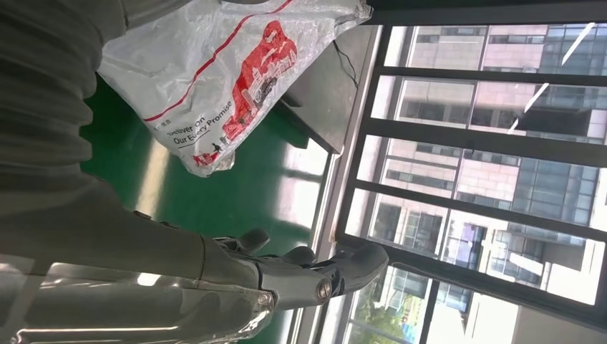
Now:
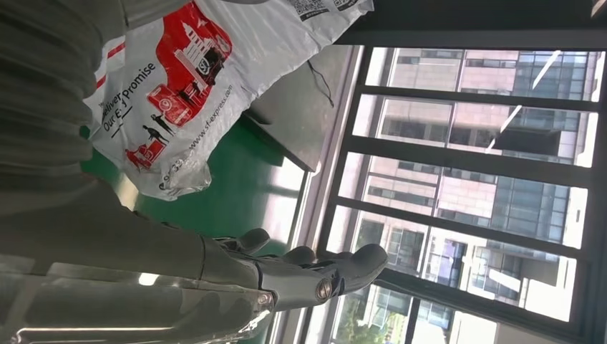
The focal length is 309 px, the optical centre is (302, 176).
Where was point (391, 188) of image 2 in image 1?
[408, 172]
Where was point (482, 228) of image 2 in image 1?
[503, 212]
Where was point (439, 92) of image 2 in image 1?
[460, 72]
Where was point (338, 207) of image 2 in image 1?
[356, 190]
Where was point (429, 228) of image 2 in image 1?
[448, 211]
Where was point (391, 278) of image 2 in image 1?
[409, 260]
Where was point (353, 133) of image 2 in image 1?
[372, 116]
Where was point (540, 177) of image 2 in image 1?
[566, 158]
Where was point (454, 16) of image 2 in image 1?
out of view
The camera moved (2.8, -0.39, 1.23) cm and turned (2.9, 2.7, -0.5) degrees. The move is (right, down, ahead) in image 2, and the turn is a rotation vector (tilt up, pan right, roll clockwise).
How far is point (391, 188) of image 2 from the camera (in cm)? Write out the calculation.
Same point in image 1: (408, 172)
Lens distortion: small
With the camera's turn undone = (408, 172) rotated by (-2.9, -2.7, 0.5) degrees = (392, 188)
Disparity in x = 392 - 391 = 1 px, too small to triangulate
Depth by eye: about 325.0 cm
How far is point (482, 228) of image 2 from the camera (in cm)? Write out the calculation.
Same point in image 1: (503, 212)
Lens distortion: small
With the camera's turn undone = (503, 212) rotated by (-2.9, -2.7, 0.5) degrees = (484, 228)
Disparity in x = 484 - 482 = 2 px, too small to triangulate
Depth by eye: about 283.4 cm
